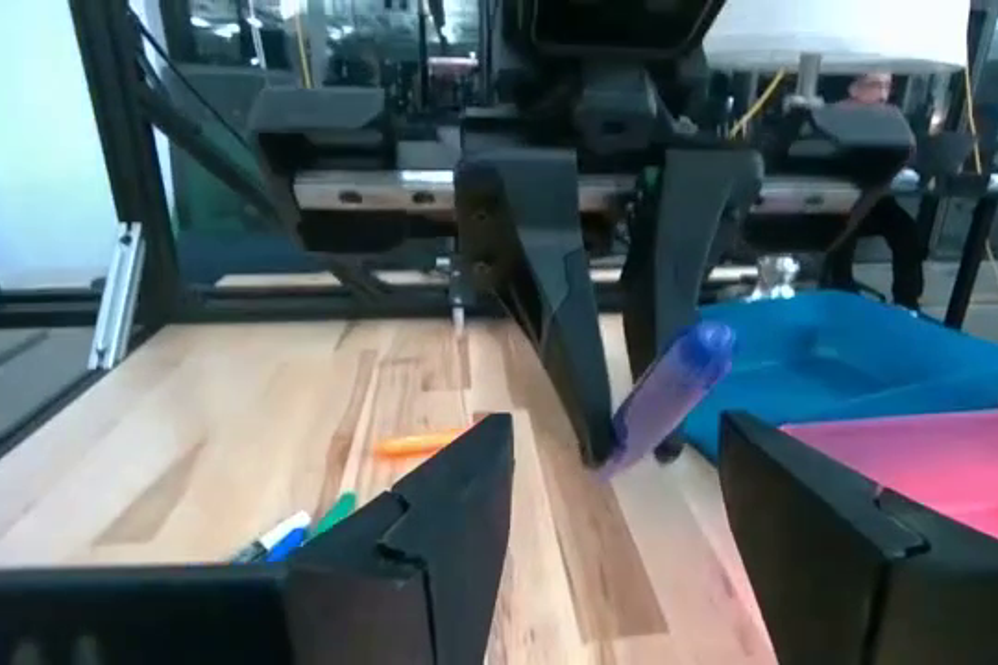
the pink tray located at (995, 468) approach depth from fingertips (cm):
22.8
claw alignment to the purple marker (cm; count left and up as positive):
-1.3, 1.1
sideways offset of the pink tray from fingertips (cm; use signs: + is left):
-26.2
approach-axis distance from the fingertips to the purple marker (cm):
0.6
